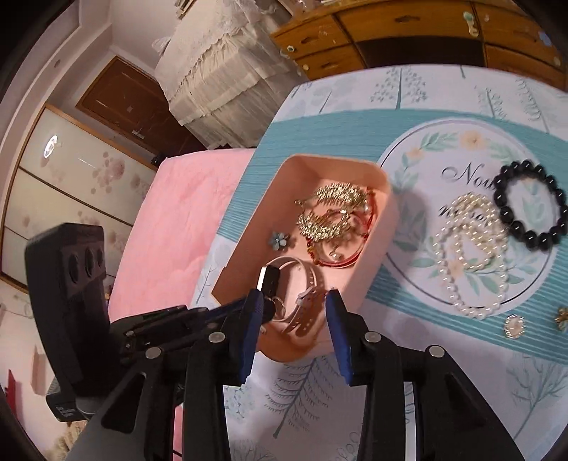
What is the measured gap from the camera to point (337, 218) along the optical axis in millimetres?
214

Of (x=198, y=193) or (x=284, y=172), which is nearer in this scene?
(x=284, y=172)

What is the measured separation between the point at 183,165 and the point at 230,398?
117.7 centimetres

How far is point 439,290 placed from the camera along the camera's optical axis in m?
0.139

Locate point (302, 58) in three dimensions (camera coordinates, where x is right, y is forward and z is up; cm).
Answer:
(4.1, 72.5, 84.8)

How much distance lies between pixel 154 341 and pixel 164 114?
129.53 inches

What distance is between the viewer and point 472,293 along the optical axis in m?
0.121

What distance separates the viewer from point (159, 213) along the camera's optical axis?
1060mm

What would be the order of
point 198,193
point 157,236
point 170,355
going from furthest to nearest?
point 157,236 → point 198,193 → point 170,355

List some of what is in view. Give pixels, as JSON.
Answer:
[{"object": "pearl strand", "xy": [469, 255]}, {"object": "black bead bracelet", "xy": [529, 202]}, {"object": "worktop", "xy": [494, 372]}]

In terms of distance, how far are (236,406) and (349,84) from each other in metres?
0.504

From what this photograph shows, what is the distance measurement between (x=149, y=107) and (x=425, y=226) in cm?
335.6

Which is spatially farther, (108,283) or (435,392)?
(108,283)

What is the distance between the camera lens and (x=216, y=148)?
195.7 cm

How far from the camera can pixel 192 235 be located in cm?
67.5

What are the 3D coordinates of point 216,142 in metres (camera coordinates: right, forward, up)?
(-0.736, 1.820, 0.975)

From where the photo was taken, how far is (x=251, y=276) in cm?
24.5

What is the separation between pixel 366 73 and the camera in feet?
0.900
